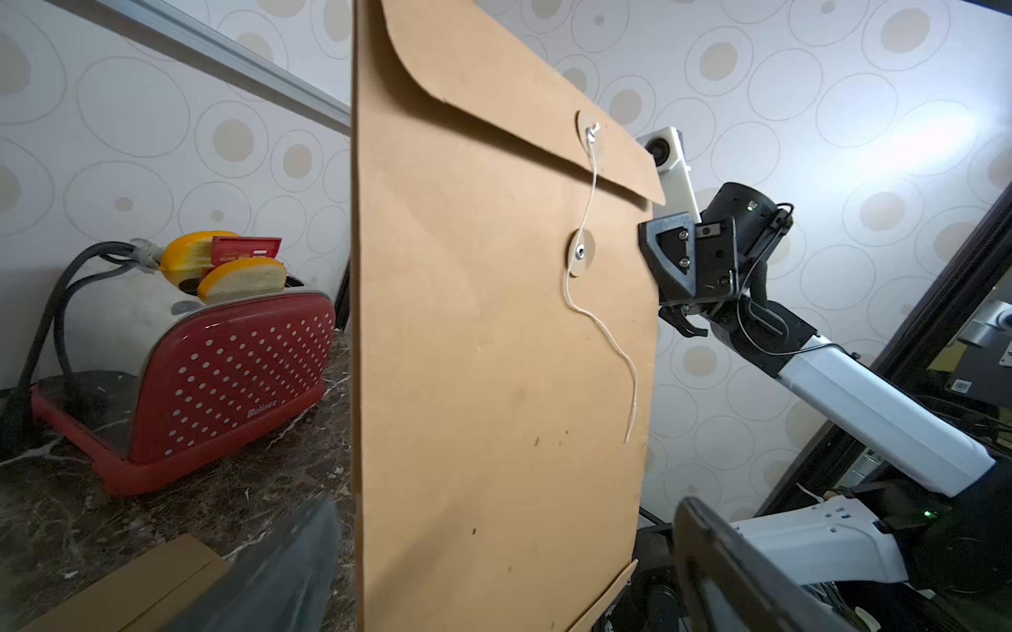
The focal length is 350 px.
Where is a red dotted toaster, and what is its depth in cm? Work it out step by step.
Position in the image: (191, 374)
Endpoints: (177, 478), (187, 287)
Span in the image = sqrt((187 - 177)^2 + (478 - 287)^2) = 191 px
Physical span: about 19.4 cm
Depth = focal length * physical span / span in the image = 350 * 19.4 / 191 = 35.5 cm
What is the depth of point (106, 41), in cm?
37.5
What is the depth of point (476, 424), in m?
0.134
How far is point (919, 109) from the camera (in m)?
0.547
